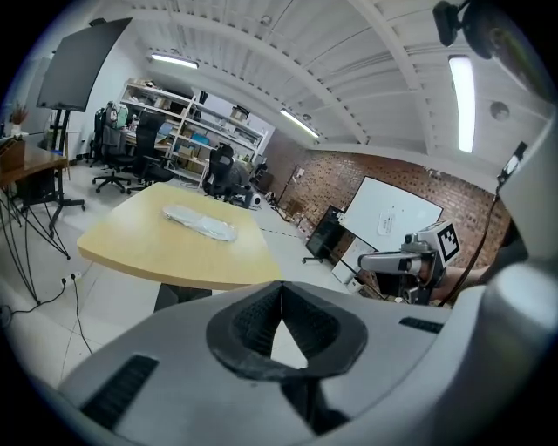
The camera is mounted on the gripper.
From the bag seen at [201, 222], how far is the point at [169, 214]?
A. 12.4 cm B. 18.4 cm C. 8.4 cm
A

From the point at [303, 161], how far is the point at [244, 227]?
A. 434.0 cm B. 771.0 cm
A

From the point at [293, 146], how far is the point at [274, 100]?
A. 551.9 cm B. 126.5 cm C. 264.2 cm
C

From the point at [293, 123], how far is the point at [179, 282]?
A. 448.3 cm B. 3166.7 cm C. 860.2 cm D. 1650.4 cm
A

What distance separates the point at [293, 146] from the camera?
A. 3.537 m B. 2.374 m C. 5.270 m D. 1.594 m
C

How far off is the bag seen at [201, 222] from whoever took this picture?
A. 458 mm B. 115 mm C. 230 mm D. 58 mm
A

